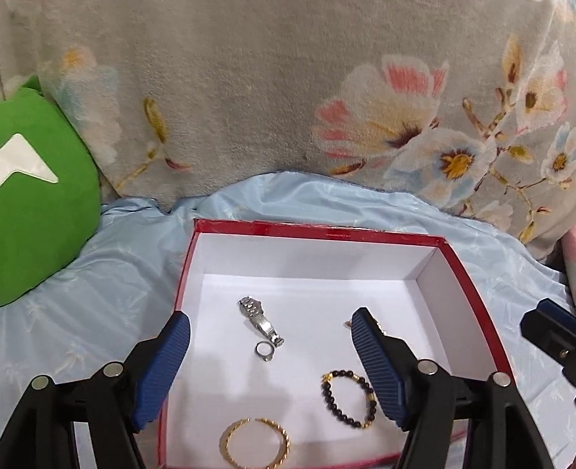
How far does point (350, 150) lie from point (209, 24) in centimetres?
26.0

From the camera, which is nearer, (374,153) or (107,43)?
(107,43)

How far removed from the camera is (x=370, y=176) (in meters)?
0.437

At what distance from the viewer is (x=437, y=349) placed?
1.022 feet

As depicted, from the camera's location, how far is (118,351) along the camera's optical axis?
0.801 feet

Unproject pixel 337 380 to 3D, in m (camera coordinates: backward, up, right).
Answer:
(-0.268, -0.157, 0.055)

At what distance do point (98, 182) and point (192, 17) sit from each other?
286 millimetres

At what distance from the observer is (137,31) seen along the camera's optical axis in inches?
8.87

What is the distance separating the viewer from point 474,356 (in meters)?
0.254

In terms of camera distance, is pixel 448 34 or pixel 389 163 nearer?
pixel 448 34

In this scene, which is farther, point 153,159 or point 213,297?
point 153,159

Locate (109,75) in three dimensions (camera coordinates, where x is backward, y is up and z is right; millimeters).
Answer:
(-258, 205, -223)

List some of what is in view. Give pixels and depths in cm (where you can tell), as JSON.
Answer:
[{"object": "small silver ring", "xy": [264, 350]}, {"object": "gold bangle", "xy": [254, 443]}, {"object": "black bead bracelet", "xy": [347, 398]}, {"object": "silver watch", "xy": [259, 322], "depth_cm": 30.1}, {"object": "red box", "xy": [316, 230], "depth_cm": 31.7}, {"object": "grey floral blanket", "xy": [314, 80], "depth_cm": 30.7}]

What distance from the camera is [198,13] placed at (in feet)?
0.745

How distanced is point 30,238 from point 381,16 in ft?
1.700

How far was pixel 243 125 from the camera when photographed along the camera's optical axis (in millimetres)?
353

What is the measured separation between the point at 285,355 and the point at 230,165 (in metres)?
0.276

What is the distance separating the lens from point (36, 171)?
0.251 meters
